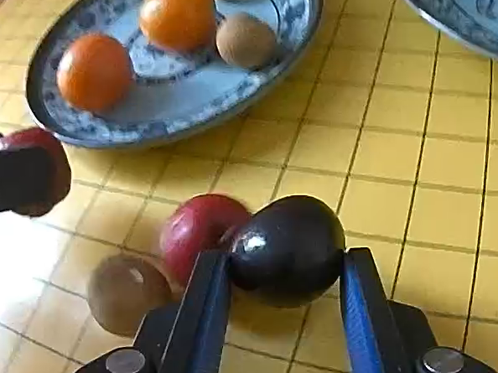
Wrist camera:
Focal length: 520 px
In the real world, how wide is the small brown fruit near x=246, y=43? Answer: About 2.5 centimeters.
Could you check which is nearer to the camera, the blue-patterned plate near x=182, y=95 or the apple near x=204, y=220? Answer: The apple.
